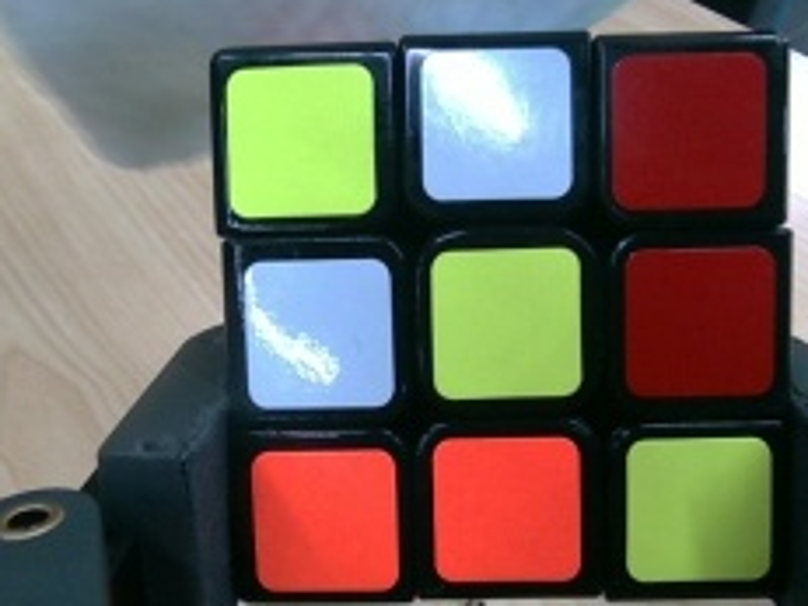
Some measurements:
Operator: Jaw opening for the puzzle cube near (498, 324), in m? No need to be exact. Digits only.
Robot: 0.06
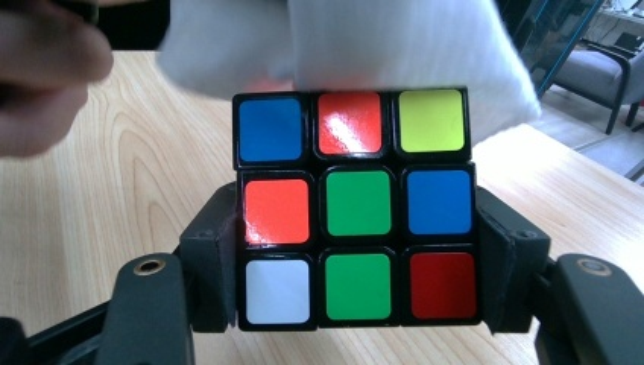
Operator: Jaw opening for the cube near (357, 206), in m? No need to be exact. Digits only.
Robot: 0.06
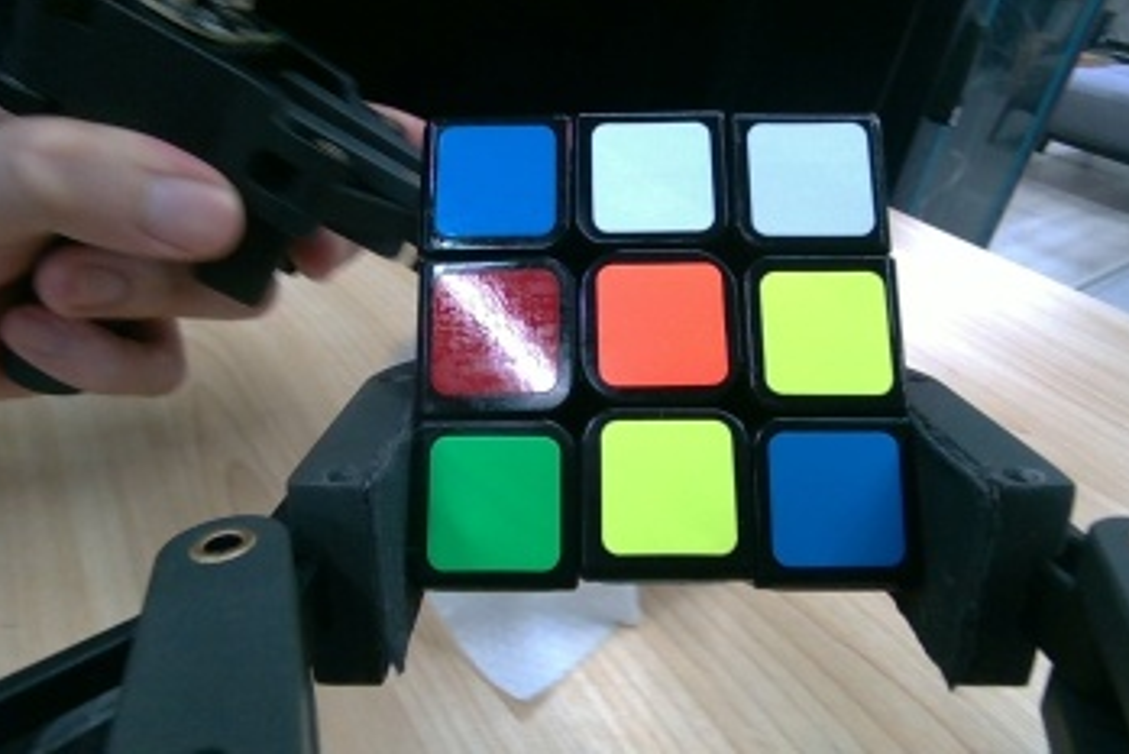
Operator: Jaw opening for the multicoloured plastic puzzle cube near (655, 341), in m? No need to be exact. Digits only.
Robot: 0.06
